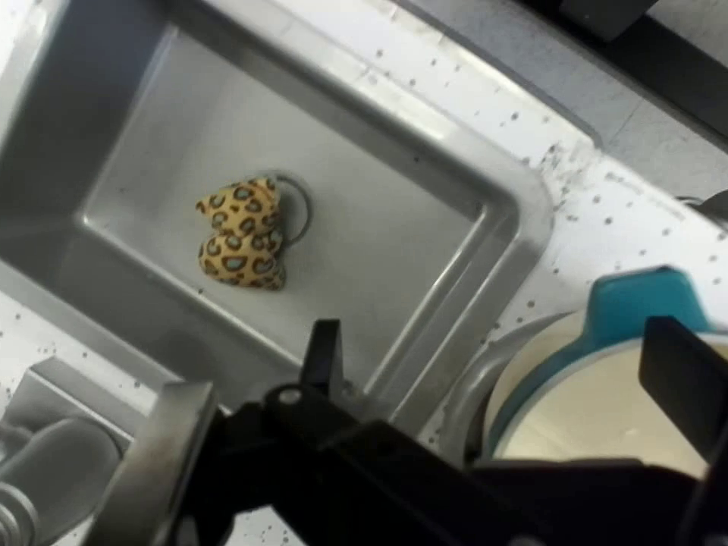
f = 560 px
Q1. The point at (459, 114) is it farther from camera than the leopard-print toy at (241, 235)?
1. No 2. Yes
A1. 1

